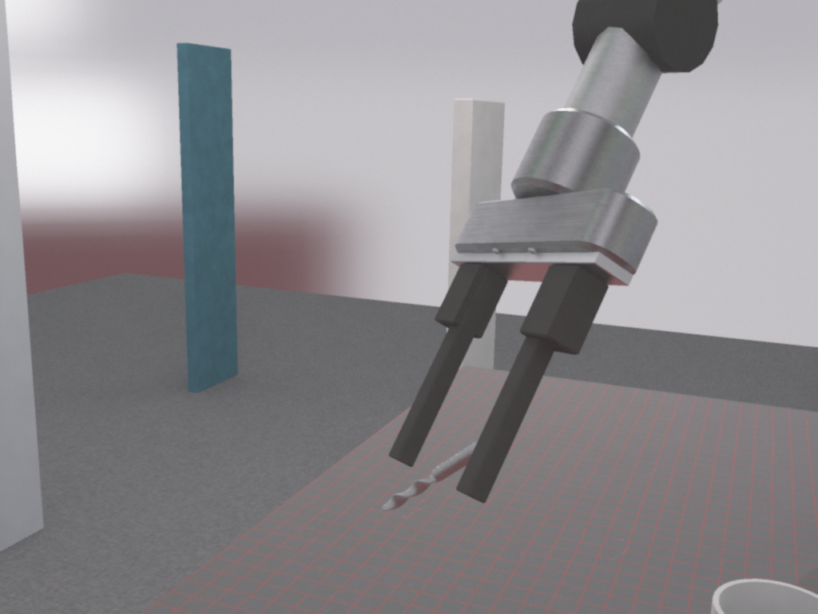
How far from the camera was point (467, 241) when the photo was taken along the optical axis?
0.484 meters

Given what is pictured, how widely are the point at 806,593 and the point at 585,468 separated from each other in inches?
14.61

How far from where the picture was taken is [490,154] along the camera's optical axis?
221.5 centimetres

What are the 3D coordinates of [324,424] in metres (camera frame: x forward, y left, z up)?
(3.359, 0.325, -0.452)

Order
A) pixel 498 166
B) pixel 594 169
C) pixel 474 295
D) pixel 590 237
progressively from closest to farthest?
pixel 590 237 < pixel 594 169 < pixel 474 295 < pixel 498 166

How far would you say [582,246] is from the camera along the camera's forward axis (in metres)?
0.391

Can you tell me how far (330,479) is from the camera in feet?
2.657

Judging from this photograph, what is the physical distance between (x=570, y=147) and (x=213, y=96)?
3.371 meters

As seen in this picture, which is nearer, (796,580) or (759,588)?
(759,588)

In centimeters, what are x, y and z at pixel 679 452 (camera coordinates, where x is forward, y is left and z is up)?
(89.6, -27.9, -14.9)

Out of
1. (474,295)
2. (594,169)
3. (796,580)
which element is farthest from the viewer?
(796,580)

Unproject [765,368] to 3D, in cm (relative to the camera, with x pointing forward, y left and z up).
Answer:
(425.8, -174.6, -30.3)

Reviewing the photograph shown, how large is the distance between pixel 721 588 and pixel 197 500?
238.1 cm

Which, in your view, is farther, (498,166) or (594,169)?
(498,166)

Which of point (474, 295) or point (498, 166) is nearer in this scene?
point (474, 295)

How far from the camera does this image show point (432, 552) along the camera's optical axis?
677 mm

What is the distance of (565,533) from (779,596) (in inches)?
9.42

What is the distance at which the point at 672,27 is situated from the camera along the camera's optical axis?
444 mm

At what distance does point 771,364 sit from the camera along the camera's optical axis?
4.346 m

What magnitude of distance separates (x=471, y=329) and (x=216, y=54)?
3.378m

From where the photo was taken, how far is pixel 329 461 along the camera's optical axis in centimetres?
299.4

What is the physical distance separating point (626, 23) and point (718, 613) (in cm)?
31.2

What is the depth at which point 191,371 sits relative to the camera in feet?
12.100
